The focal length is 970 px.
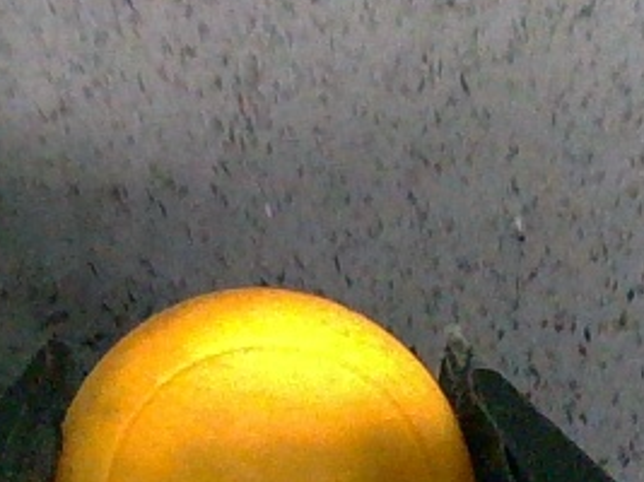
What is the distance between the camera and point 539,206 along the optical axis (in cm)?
19.8

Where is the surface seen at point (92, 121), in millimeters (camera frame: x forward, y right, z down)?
(186, -45, -24)

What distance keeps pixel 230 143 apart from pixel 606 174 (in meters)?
0.07

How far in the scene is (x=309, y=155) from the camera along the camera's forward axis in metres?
0.19

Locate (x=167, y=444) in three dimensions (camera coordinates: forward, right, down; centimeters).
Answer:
(8.2, -1.3, 1.7)

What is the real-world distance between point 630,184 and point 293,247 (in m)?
0.07

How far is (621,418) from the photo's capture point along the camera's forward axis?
0.18 meters

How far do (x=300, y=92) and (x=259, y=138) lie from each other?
0.01 meters

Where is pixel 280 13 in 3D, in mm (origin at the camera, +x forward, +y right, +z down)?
(202, -9, -48)

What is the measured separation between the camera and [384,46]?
0.671ft

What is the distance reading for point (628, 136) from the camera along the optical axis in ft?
0.68

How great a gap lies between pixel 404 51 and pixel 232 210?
5.2 cm

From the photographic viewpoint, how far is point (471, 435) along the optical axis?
9.3 centimetres

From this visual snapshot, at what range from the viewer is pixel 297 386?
0.09m

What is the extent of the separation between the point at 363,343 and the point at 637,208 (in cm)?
12.6

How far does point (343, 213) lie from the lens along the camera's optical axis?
0.19 m

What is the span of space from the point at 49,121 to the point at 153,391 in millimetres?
113

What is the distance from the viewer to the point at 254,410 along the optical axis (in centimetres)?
8.4
